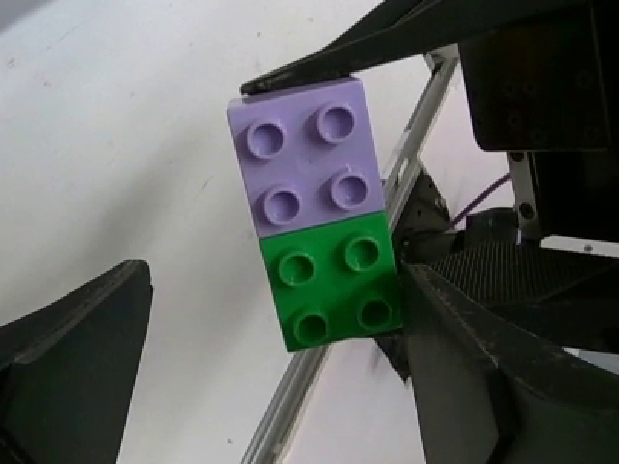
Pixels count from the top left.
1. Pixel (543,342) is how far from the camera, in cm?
About 9.6 centimetres.
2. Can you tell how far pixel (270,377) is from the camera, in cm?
About 47.1 centimetres.
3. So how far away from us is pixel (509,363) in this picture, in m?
About 0.085 metres.
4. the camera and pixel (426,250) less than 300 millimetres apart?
No.
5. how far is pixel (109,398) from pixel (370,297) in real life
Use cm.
About 6.5 centimetres.
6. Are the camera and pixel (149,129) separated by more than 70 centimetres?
No.
